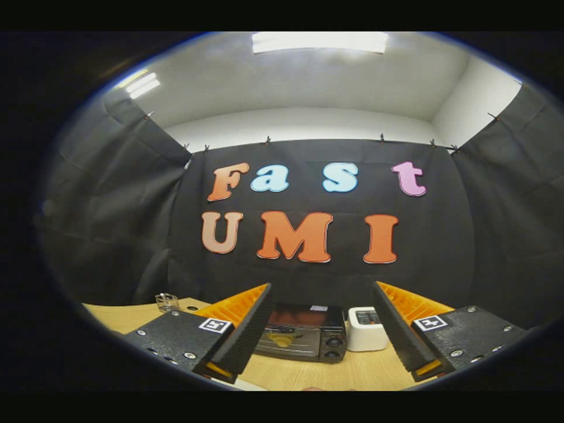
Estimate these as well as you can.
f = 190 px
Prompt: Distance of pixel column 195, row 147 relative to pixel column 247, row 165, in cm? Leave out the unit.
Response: 134.5

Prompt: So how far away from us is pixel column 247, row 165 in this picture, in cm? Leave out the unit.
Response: 108.0

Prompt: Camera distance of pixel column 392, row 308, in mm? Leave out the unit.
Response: 83

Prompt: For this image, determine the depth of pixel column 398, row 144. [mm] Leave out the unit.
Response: 859

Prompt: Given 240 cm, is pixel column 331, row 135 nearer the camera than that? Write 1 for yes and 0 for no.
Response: 1

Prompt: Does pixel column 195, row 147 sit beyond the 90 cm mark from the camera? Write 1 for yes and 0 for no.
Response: 1

